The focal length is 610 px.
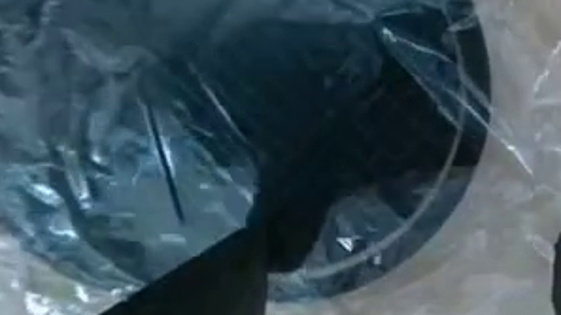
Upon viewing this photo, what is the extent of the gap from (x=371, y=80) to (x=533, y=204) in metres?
0.038

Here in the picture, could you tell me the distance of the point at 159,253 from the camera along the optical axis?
121mm

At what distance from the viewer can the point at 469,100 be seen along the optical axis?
0.346 feet

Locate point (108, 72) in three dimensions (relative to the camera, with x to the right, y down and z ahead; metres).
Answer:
(-0.031, -0.016, 0.116)

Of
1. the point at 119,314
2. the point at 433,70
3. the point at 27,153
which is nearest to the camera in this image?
the point at 119,314

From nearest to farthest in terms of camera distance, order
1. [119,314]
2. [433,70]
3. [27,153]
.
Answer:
[119,314] < [433,70] < [27,153]

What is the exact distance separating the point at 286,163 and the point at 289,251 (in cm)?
1.7

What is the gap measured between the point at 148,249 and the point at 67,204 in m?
0.018

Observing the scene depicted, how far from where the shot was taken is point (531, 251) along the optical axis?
111 mm

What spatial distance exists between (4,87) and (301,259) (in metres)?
0.065

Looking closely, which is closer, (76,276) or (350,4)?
(350,4)

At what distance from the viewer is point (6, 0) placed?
12.0cm

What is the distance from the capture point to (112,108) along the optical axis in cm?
11.7

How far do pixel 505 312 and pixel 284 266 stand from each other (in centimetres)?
4.3

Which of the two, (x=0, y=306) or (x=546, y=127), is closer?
(x=546, y=127)

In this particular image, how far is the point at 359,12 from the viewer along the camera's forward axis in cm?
10.5

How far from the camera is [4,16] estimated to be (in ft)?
0.395

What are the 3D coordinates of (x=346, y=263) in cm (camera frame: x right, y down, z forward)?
(1.3, 2.0, 11.4)

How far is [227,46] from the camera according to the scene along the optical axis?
0.361ft

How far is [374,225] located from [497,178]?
0.079 feet

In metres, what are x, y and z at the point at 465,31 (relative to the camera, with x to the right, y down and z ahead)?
(0.032, -0.022, 0.104)

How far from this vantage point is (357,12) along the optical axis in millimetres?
105

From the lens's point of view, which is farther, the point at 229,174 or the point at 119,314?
the point at 229,174
